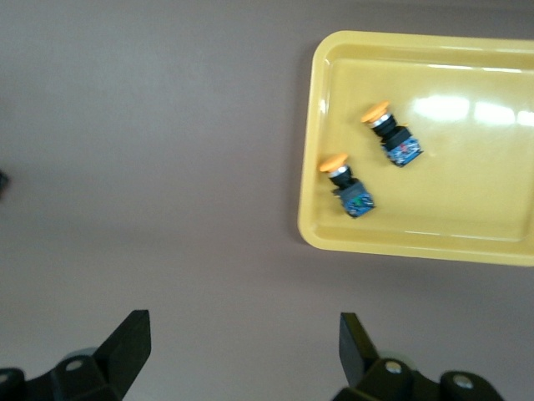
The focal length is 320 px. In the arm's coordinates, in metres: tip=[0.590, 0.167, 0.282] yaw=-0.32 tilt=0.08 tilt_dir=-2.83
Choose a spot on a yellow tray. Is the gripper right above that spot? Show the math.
Yellow tray: pixel (467, 217)
Spot straight below the gripper: (273, 210)
Error right in the image ≈ 0.262 m
Error up in the image ≈ -0.009 m
Image right, in the arm's axes = (cos(yaw), sin(yaw)) = (cos(-0.32), sin(-0.32)) = (0.949, -0.315)
Image up, in the arm's axes = (-sin(yaw), cos(yaw)) = (0.315, 0.949)
Move = error right × image right + error up × image up = 0.262 × (0.949, -0.315) + (-0.009) × (0.315, 0.949) = (0.246, -0.091) m
Target = tip + move = (0.590, 0.167) + (0.246, -0.091) = (0.836, 0.076) m
Length of the move = √(0.246² + (-0.091)²) = 0.262 m
Lined up (within 0.02 m)? 0.262 ≥ 0.02, so no
